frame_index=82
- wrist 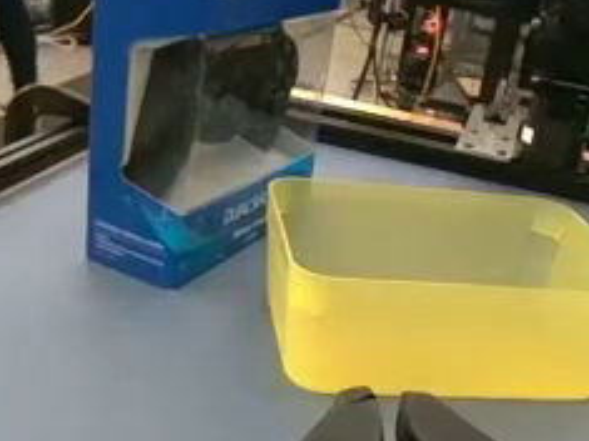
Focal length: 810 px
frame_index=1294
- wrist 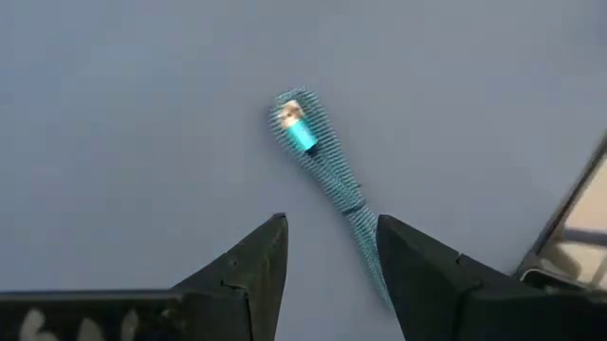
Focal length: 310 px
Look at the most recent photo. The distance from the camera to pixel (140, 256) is 15.3cm.
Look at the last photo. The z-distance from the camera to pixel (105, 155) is 14.4cm.
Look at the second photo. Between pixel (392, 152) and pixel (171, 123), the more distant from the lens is pixel (392, 152).
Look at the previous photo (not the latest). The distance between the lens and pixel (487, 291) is 41.3cm.
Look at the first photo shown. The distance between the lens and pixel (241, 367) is 45.4cm.
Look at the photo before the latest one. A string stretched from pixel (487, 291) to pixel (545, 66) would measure 36.5cm.
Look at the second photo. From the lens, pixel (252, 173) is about 17.3cm away.
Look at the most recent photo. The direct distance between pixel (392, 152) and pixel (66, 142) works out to 18.4cm.
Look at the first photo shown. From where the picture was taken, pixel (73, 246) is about 56.2cm away.
